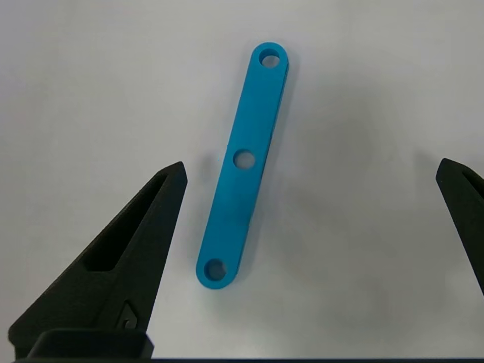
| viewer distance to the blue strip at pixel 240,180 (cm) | 15.1 |
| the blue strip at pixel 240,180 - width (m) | 0.019 |
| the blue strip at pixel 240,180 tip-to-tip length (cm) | 11.8 |
